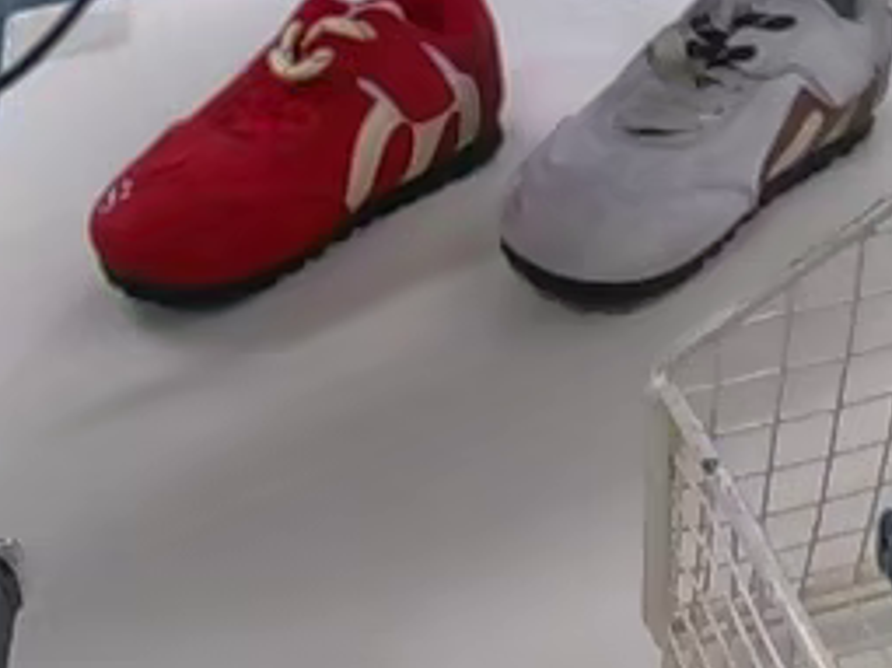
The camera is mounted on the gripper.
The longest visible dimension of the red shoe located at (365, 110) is 157 mm.
